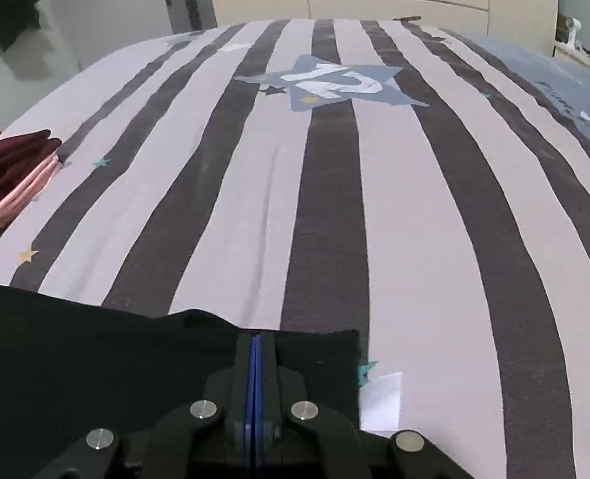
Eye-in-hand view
- distance from camera to the point at x=332, y=230: 7.3 inches.
- distance camera to the point at x=171, y=88: 15.4 inches.
- measured distance the point at x=225, y=437 to the point at x=171, y=88: 17.0 inches.
- the point at x=392, y=345 range from camera: 5.3 inches.
- depth of the point at x=521, y=233: 6.8 inches.
- far object the point at x=495, y=349 vs the point at x=444, y=82: The point at x=444, y=82.
